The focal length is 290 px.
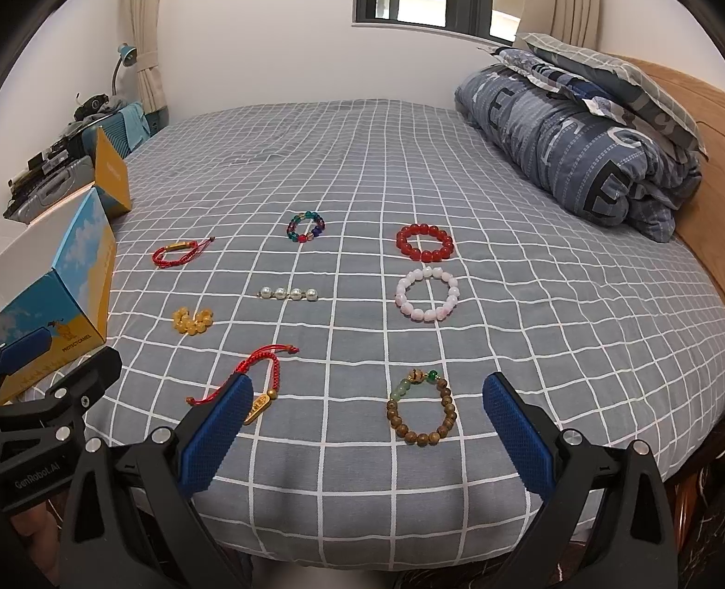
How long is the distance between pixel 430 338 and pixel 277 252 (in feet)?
0.670

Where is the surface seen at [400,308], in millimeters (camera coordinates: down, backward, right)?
(13, -275, 37)

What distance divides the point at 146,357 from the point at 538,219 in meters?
0.594

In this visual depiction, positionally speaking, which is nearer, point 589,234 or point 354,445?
point 354,445

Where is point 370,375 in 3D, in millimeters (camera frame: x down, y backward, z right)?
(65, -221, 6)

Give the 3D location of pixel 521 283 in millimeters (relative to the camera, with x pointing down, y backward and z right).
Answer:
(-14, -303, 190)

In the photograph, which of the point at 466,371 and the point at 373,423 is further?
the point at 466,371

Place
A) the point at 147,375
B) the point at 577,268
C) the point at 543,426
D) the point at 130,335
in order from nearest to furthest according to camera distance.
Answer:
the point at 543,426
the point at 147,375
the point at 130,335
the point at 577,268

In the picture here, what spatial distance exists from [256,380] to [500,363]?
21.0 cm

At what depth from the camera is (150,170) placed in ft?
2.195

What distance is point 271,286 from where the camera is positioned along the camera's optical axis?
0.291 metres

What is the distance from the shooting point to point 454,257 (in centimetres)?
33.5

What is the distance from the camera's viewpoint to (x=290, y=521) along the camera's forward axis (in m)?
0.136

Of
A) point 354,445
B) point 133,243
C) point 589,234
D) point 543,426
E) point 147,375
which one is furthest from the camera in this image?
point 589,234

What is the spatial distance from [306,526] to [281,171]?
614 millimetres

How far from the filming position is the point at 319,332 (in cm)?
25.1

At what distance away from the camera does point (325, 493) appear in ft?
0.497

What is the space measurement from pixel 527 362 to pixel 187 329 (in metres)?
0.328

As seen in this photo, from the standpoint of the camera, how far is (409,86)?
3.167ft

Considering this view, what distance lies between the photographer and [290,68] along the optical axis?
2.995 feet

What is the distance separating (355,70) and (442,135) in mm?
521

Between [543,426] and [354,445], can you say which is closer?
[543,426]

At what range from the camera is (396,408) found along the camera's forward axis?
196 millimetres
